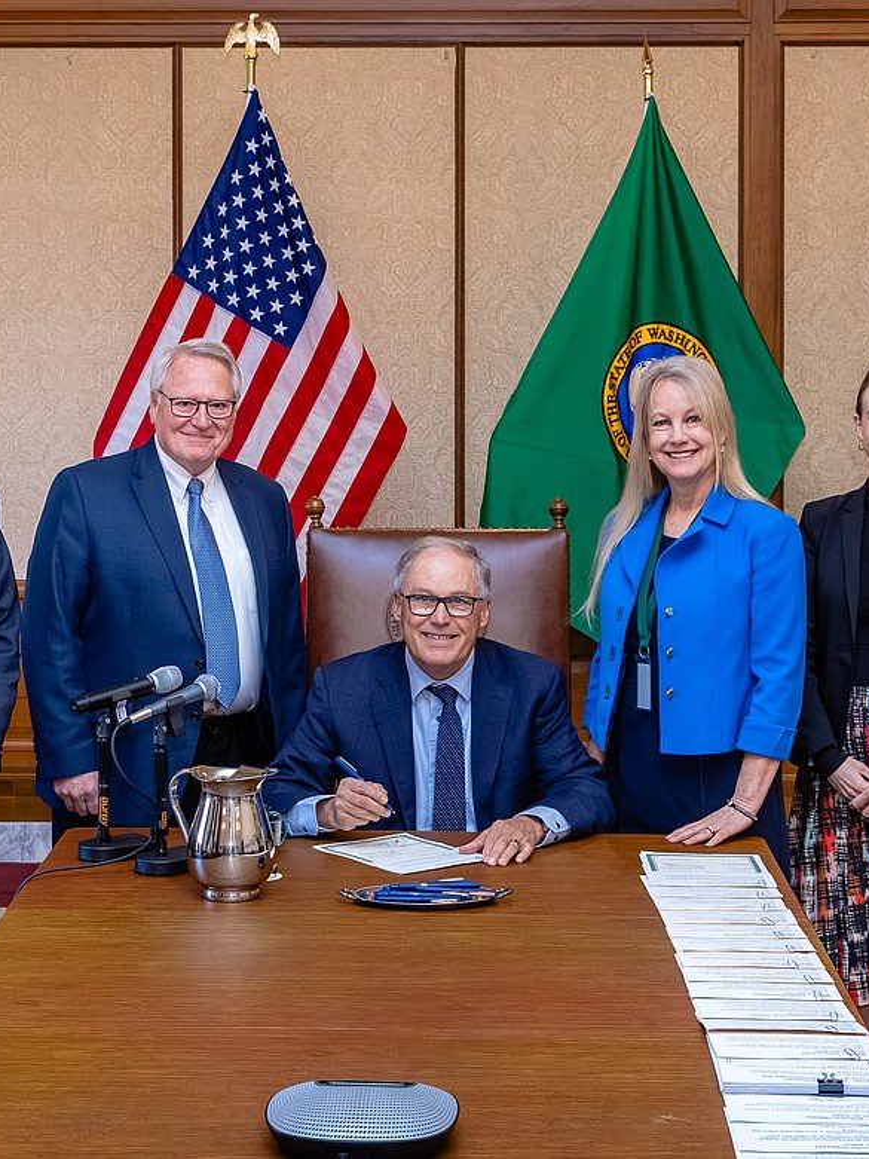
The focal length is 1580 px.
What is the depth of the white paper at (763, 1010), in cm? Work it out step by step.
Edges: (695, 1011), (850, 1012)
Physical size ≈ 17.3 cm
Size in the image = √((850 − 695)² + (1012 − 1011)²) = 155 px
Distance = focal length × physical size ÷ size in the image = 1580 × 17.3 ÷ 155 = 176.3 cm
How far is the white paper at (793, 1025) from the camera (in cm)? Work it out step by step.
Edges: (701, 1025), (863, 1025)
Physical size ≈ 17.5 cm
Size in the image = 863 − 701 = 162 px
Distance = focal length × physical size ÷ size in the image = 1580 × 17.5 ÷ 162 = 170.7 cm
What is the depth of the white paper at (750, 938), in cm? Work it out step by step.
Edges: (671, 940), (809, 938)
Physical size ≈ 17.7 cm
Size in the image = √((809 − 671)² + (940 − 938)²) = 138 px
Distance = focal length × physical size ÷ size in the image = 1580 × 17.7 ÷ 138 = 202.7 cm
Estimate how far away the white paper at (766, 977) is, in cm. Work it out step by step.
Edges: (683, 978), (833, 978)
Physical size ≈ 17.9 cm
Size in the image = 833 − 683 = 150 px
Distance = focal length × physical size ÷ size in the image = 1580 × 17.9 ÷ 150 = 188.5 cm
